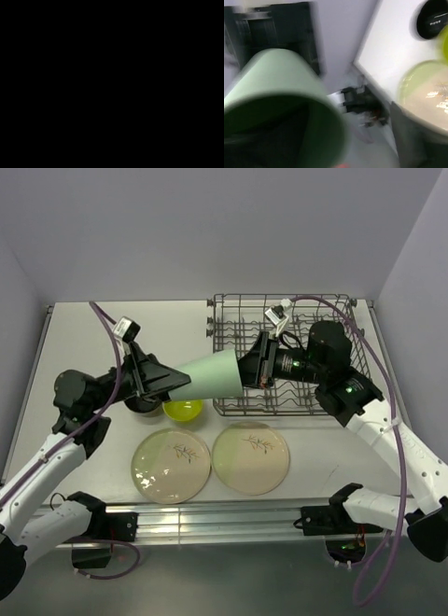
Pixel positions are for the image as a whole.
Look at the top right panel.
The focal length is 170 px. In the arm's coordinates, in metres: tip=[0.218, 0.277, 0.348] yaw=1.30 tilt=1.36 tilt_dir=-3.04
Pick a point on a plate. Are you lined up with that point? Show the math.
Plate: at (436, 99)
Going straight down, the gripper lands at: (348, 105)
Offset right in the picture ≈ -0.133 m, after correcting for the viewing angle (in raw pixels, the point is right of the landing spot)
Offset up in the picture ≈ 0.058 m
Picture right, in the arm's axes = (cos(yaw), sin(yaw)) = (cos(1.30), sin(1.30)) = (0.267, 0.964)
Picture up, in the arm's axes = (-sin(yaw), cos(yaw)) = (-0.964, 0.267)
Move = offset right × picture right + offset up × picture up = -0.133 × (0.267, 0.964) + 0.058 × (-0.964, 0.267) = (-0.091, -0.113) m
Target = tip + move = (0.218, 0.277) + (-0.091, -0.113) = (0.127, 0.164) m
Length of the move = √((-0.091)² + (-0.113)²) = 0.145 m
Lined up (within 0.02 m)? 0.145 ≥ 0.02, so no
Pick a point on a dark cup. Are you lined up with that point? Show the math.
Dark cup: at (432, 16)
Going straight down, the gripper lands at: (348, 105)
Offset right in the picture ≈ -0.096 m, after correcting for the viewing angle (in raw pixels, the point is right of the landing spot)
Offset up in the picture ≈ 0.278 m
Picture right, in the arm's axes = (cos(yaw), sin(yaw)) = (cos(1.30), sin(1.30)) = (0.267, 0.964)
Picture up, in the arm's axes = (-sin(yaw), cos(yaw)) = (-0.964, 0.267)
Move = offset right × picture right + offset up × picture up = -0.096 × (0.267, 0.964) + 0.278 × (-0.964, 0.267) = (-0.294, -0.018) m
Target = tip + move = (0.218, 0.277) + (-0.294, -0.018) = (-0.076, 0.259) m
Length of the move = √((-0.294)² + (-0.018)²) = 0.295 m
Lined up (within 0.02 m)? 0.295 ≥ 0.02, so no
